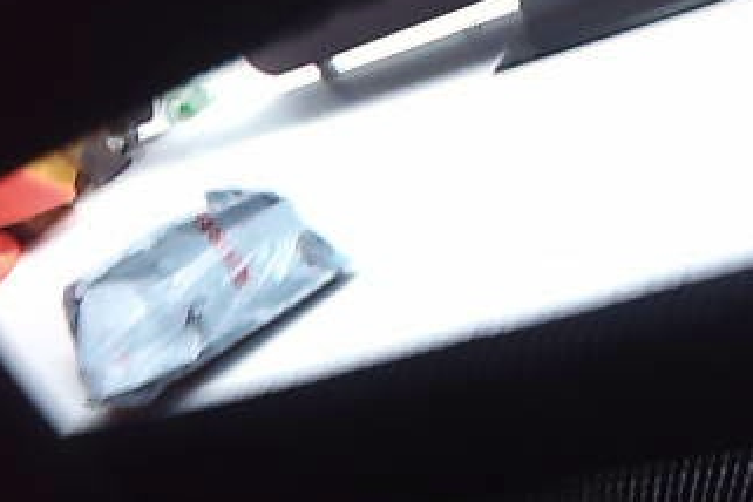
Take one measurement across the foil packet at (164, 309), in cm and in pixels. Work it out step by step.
Physical size ≈ 20.7 cm
Edges: (79, 366), (298, 221)
Size in pixels = √((298 - 79)² + (366 - 221)²) = 263 px
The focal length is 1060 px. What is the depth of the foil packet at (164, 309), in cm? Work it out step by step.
Distance = focal length · physical size / size in pixels = 1060 · 20.7 / 263 = 83.4 cm
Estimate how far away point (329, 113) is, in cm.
120.6
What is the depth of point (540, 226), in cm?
73.3
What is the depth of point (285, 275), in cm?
82.7
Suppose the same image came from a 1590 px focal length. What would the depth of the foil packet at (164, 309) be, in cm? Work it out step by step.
Distance = focal length · physical size / size in pixels = 1590 · 20.7 / 263 = 125.1 cm
